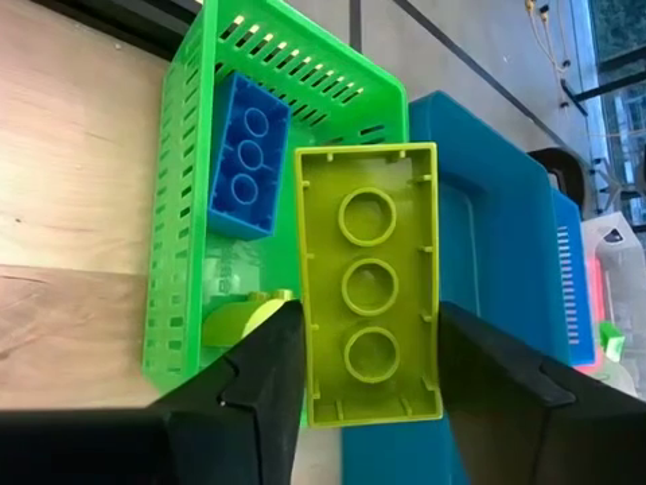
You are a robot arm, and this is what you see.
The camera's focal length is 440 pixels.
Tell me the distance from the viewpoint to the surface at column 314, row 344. 10.0 cm.
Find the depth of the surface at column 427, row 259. 9.9 cm.
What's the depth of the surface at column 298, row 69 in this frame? 19.6 cm.
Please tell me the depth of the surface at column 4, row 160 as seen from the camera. 14.4 cm.
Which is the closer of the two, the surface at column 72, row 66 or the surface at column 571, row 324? The surface at column 72, row 66.
